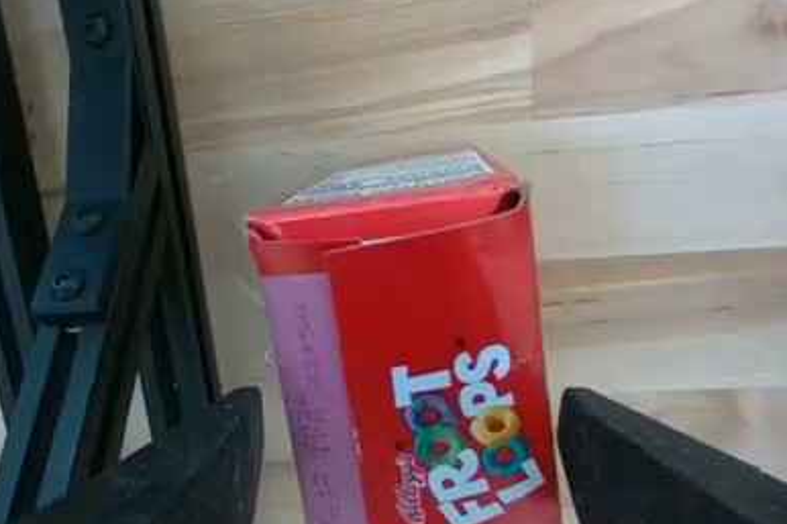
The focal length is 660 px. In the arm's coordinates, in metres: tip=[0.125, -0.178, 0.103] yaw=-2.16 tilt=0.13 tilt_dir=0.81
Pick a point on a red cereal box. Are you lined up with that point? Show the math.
Red cereal box: at (421, 416)
Where the gripper would land: (413, 415)
Offset right in the picture ≈ 0.001 m
Offset up in the picture ≈ 0.004 m
Picture right, in the arm's axes = (cos(yaw), sin(yaw)) = (cos(-2.16), sin(-2.16)) = (-0.556, -0.831)
Picture up, in the arm's axes = (-sin(yaw), cos(yaw)) = (0.831, -0.556)
Move = offset right × picture right + offset up × picture up = 0.001 × (-0.556, -0.831) + 0.004 × (0.831, -0.556) = (0.003, -0.003) m
New position = tip + move = (0.125, -0.178) + (0.003, -0.003) = (0.128, -0.181) m
Distance to move = √(0.003² + (-0.003)²) = 0.004 m
Lined up (within 0.02 m)? 0.004 < 0.02, so yes
